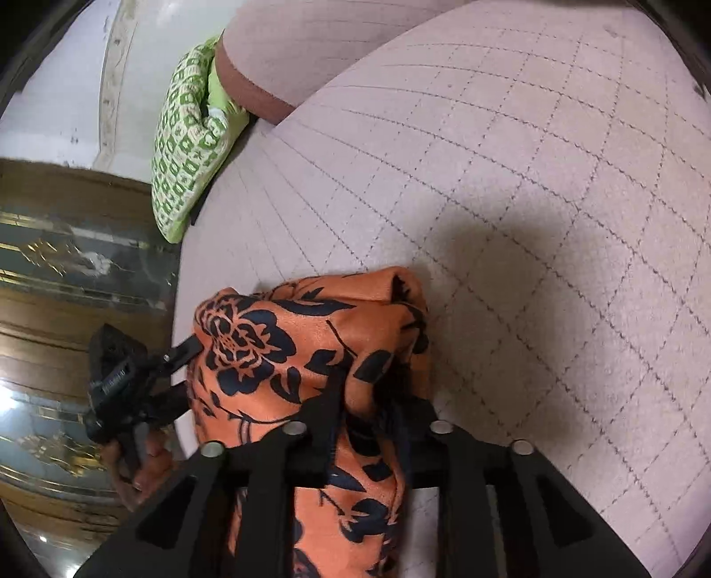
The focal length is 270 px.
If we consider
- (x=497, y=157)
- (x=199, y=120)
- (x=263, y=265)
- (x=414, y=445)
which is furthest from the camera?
(x=199, y=120)

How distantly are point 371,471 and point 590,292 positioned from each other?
0.386 feet

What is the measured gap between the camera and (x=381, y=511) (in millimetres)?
100

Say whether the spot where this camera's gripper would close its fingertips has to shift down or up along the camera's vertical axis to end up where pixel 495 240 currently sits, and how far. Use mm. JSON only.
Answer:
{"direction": "up", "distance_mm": 68}

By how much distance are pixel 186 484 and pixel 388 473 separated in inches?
3.24

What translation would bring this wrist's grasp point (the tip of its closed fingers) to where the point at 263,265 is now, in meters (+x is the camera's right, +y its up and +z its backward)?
(-0.101, 0.080, -0.142)

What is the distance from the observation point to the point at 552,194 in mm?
96

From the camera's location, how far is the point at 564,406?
0.086 metres

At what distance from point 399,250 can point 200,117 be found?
0.521m

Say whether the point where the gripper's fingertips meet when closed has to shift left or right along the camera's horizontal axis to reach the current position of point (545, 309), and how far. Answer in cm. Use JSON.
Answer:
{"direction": "right", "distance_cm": 7.6}

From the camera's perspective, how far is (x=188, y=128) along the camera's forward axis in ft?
1.221

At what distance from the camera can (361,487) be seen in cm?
10.0

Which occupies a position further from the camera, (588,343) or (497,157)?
(497,157)

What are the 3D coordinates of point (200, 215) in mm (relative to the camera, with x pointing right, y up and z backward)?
(-387, 223, -560)

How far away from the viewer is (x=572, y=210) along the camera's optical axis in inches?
3.51

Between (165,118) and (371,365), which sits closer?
(371,365)

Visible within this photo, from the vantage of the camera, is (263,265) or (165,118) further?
(165,118)

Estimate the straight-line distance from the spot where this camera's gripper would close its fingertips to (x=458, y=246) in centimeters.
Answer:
8.2

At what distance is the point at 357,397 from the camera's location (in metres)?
0.096

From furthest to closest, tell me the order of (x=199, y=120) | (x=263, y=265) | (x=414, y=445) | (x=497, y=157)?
(x=199, y=120) > (x=263, y=265) > (x=497, y=157) > (x=414, y=445)

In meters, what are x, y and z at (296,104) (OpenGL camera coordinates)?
(-0.108, 0.339, -0.360)

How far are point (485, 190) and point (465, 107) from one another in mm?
66

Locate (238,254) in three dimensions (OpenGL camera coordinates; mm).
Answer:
(-160, 69, -332)

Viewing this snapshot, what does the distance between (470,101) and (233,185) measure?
0.422 metres

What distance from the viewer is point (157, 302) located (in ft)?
3.288

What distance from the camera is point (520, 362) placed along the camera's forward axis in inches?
4.03

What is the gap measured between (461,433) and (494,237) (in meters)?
0.090
